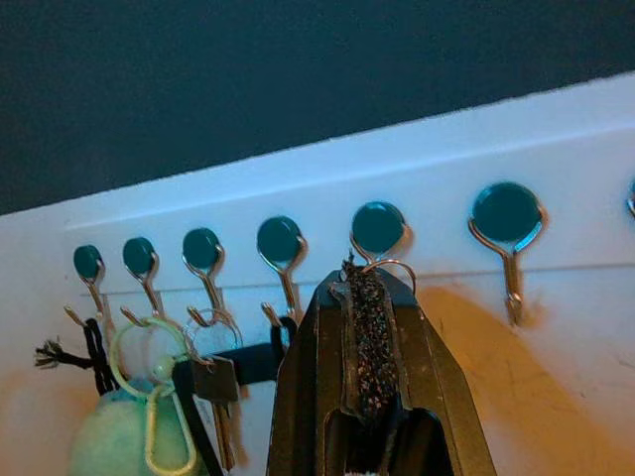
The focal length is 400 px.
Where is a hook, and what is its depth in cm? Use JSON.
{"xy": [376, 239], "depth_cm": 14.1}
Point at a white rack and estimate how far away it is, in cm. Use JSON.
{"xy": [556, 150], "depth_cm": 11.6}
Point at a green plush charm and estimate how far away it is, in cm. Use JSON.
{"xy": [124, 437], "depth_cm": 18.2}
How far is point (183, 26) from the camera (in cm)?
17.4
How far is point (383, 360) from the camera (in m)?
0.075
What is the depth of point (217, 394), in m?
0.175
